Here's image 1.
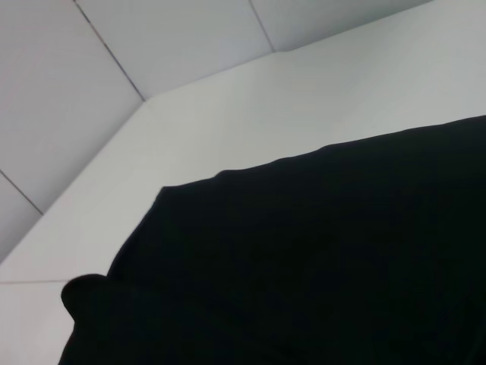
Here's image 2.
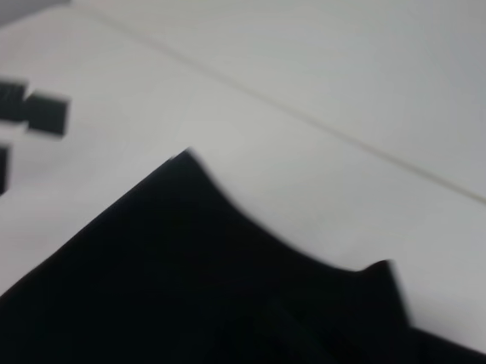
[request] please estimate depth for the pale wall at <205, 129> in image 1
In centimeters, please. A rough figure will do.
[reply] 85cm
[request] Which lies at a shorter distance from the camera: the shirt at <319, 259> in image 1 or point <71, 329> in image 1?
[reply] The shirt at <319, 259> in image 1
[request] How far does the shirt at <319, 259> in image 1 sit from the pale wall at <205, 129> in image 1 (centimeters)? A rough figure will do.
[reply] 46cm
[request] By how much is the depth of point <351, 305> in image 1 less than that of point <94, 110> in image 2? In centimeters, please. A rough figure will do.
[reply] 9cm
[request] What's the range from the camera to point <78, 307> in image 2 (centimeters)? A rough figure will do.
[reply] 30cm
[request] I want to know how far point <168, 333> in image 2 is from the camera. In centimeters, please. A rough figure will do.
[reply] 28cm
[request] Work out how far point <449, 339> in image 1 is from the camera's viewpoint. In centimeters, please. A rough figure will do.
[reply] 32cm
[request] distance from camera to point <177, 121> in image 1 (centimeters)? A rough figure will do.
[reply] 96cm
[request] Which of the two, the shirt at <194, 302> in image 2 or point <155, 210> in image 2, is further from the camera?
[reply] Point <155, 210> in image 2
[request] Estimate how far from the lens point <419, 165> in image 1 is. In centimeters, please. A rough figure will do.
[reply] 48cm
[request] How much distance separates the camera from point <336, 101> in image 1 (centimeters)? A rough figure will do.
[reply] 68cm
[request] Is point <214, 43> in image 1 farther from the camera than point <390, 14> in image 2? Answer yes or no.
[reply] Yes
